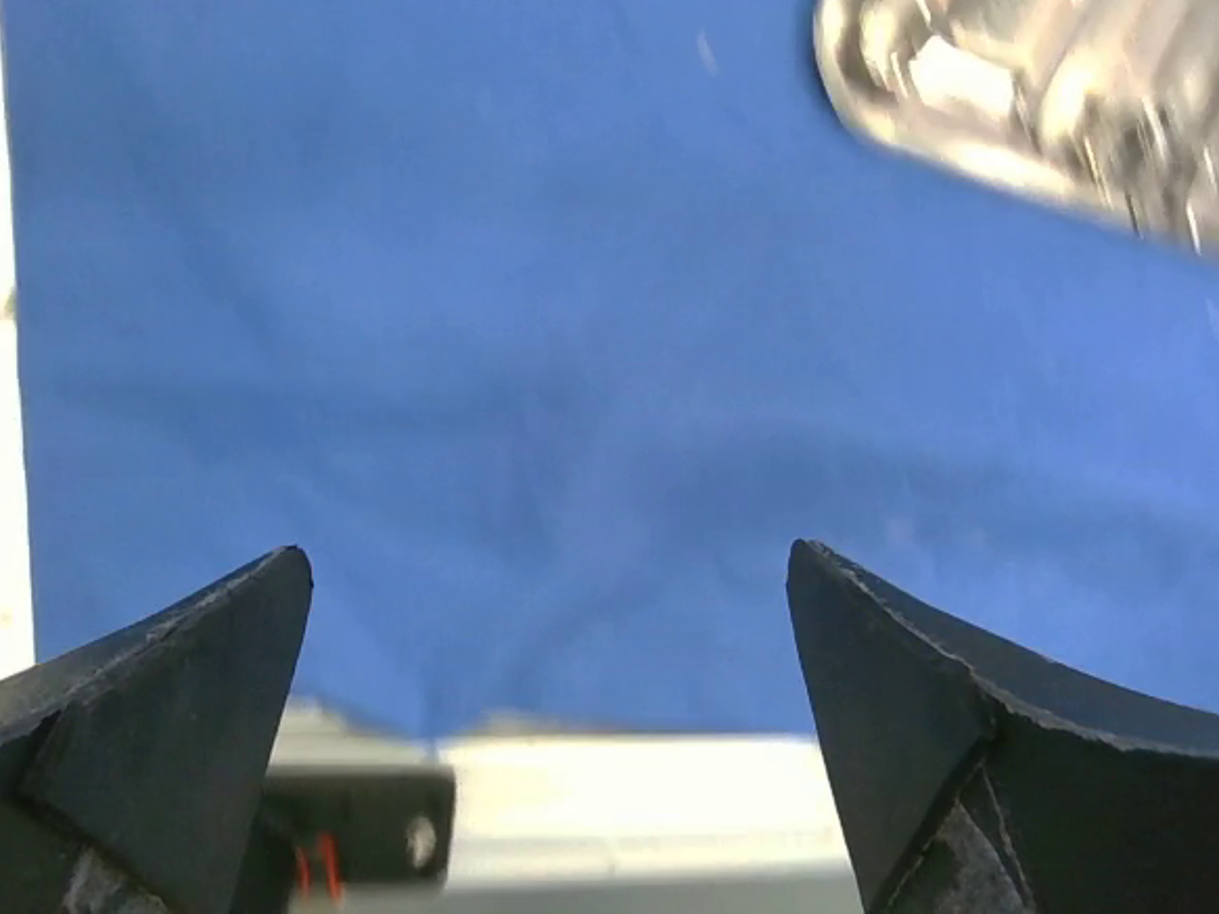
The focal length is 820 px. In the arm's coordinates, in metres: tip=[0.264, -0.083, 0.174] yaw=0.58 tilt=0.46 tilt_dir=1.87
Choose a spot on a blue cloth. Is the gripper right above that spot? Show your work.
Blue cloth: pixel (467, 260)
Where the gripper would land: (503, 309)
Gap right in the picture ≈ -0.013 m
Gap up in the picture ≈ 0.018 m
Picture right, in the arm's axes = (cos(yaw), sin(yaw)) = (cos(0.58), sin(0.58)) = (0.836, 0.548)
Picture up, in the arm's axes = (-sin(yaw), cos(yaw)) = (-0.548, 0.836)
Move = gap right × picture right + gap up × picture up = -0.013 × (0.836, 0.548) + 0.018 × (-0.548, 0.836) = (-0.021, 0.008) m
New position = tip + move = (0.264, -0.083) + (-0.021, 0.008) = (0.243, -0.075) m
Length of the move = √((-0.021)² + 0.008²) = 0.022 m
Lined up (within 0.02 m)? 0.022 ≥ 0.02, so no
